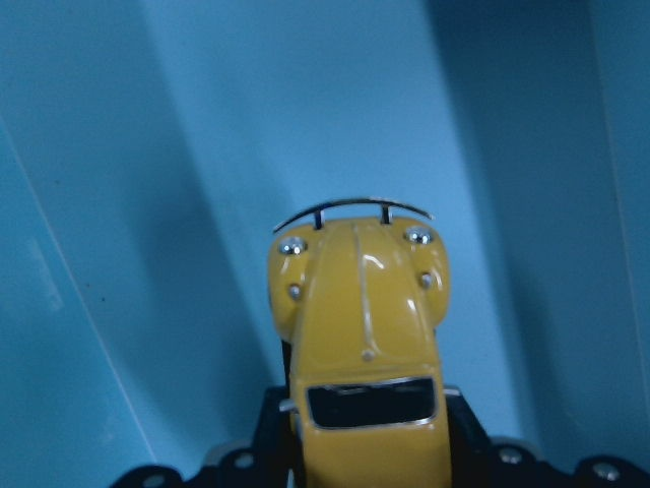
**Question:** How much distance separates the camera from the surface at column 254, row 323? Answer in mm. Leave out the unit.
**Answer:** 188

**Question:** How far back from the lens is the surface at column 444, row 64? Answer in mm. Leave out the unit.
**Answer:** 170

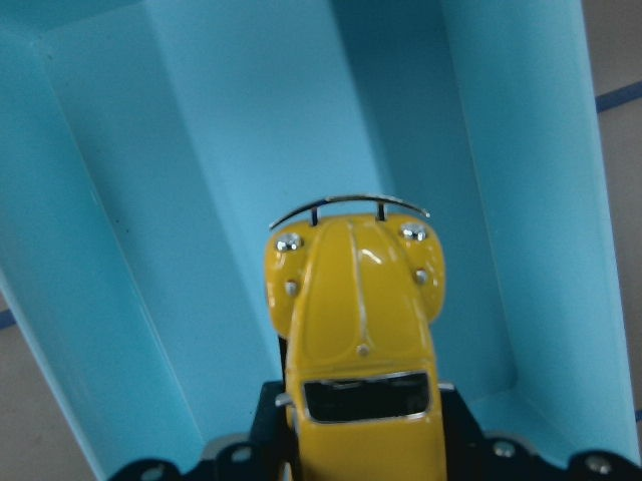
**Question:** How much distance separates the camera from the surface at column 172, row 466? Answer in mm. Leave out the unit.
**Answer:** 106

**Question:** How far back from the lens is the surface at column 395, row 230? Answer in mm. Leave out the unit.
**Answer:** 134

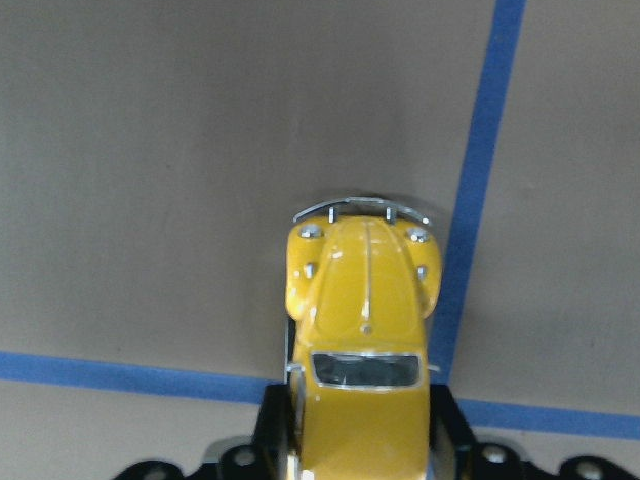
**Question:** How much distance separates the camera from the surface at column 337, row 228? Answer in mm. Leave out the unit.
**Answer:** 150

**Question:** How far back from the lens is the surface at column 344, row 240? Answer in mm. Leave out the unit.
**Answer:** 147

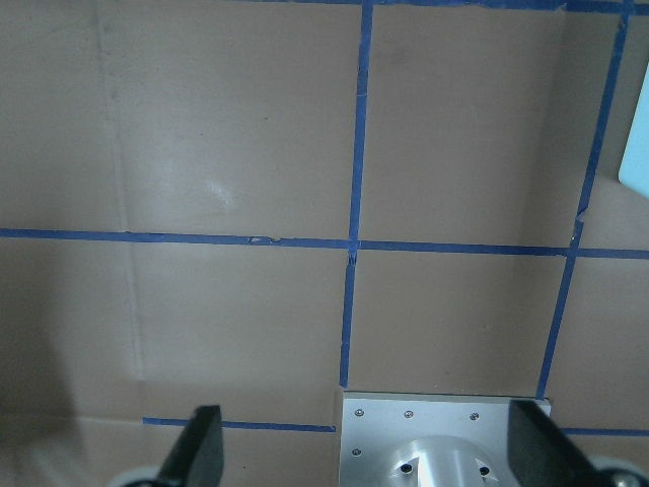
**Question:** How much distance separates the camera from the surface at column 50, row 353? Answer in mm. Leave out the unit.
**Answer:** 561

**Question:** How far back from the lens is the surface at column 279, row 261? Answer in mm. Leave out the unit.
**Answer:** 514

